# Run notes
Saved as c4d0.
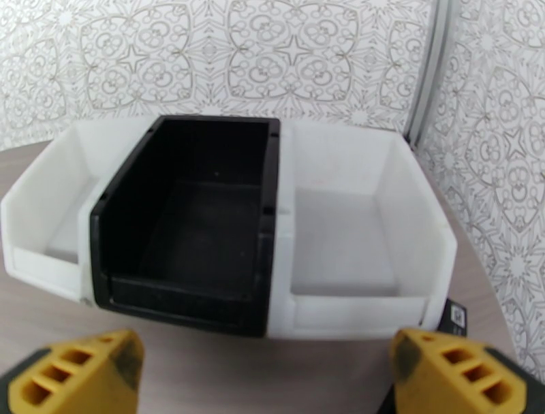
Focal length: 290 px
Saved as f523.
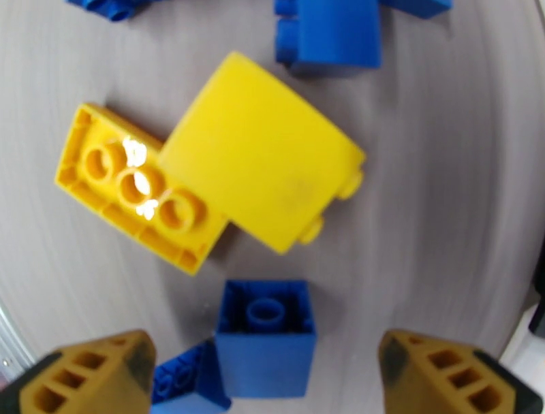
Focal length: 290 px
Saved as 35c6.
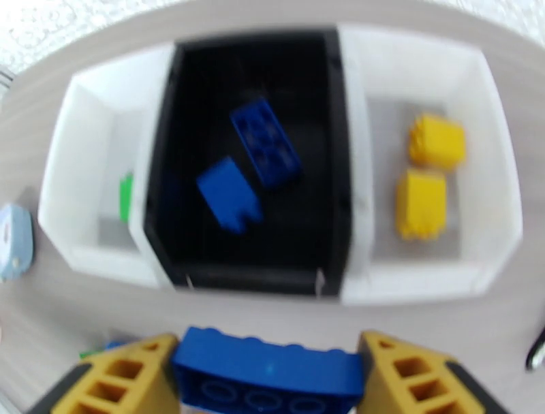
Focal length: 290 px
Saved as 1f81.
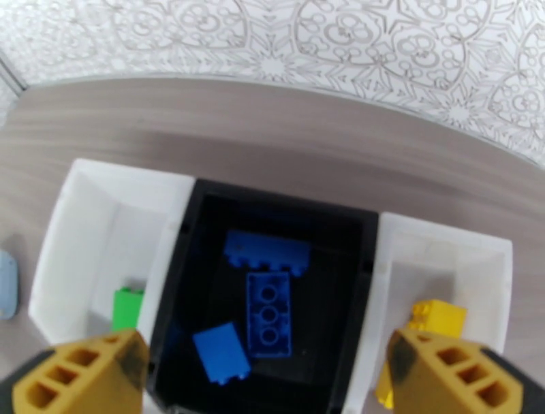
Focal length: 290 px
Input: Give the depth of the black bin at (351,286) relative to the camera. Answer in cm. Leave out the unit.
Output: 16.1
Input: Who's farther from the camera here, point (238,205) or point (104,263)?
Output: point (104,263)
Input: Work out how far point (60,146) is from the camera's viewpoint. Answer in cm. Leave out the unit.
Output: 30.3
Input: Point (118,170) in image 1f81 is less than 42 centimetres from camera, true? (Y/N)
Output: Y
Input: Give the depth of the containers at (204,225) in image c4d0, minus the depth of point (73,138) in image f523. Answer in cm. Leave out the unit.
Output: 18.1
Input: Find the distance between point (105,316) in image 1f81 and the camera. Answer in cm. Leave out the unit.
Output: 22.4
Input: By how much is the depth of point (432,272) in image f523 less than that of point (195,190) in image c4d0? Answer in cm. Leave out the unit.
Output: 17.9
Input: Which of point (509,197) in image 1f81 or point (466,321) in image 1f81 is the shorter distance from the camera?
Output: point (466,321) in image 1f81
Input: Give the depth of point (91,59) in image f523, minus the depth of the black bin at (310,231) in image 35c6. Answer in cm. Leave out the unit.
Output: -14.0
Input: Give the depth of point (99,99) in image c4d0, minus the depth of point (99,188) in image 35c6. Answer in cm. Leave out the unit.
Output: 13.2
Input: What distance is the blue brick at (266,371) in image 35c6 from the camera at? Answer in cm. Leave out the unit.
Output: 7.2
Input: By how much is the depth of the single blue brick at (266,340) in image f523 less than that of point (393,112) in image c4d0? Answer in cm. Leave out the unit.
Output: 36.6
